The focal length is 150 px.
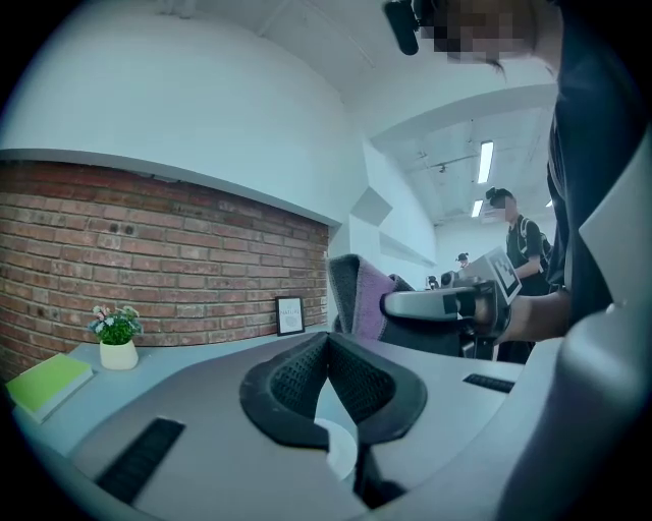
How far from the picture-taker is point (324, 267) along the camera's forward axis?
105.5 centimetres

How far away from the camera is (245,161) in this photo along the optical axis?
57.2 centimetres

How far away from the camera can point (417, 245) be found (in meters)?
2.451

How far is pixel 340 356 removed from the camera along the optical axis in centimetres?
8.8

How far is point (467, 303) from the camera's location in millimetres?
114

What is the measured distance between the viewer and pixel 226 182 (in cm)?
53.0

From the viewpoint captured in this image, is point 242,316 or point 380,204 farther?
point 380,204

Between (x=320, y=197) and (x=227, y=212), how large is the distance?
0.517 metres

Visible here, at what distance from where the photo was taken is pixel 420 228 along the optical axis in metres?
2.813

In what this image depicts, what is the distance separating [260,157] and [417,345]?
0.850 m

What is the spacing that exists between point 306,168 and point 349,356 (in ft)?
3.122

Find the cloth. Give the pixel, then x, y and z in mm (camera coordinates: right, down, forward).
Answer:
(363, 295), at (38, 40, 152)

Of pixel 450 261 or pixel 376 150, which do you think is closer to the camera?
pixel 376 150

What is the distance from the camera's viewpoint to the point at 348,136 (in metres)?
1.039

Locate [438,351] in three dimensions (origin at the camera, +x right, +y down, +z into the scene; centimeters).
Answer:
(11.4, 9.6, 12.0)

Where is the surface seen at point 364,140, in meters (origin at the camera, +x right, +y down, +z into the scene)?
(0.291, -0.872, 0.983)

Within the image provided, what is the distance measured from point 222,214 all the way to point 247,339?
1.962 ft

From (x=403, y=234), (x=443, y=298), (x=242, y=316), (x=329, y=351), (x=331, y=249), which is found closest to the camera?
(x=329, y=351)
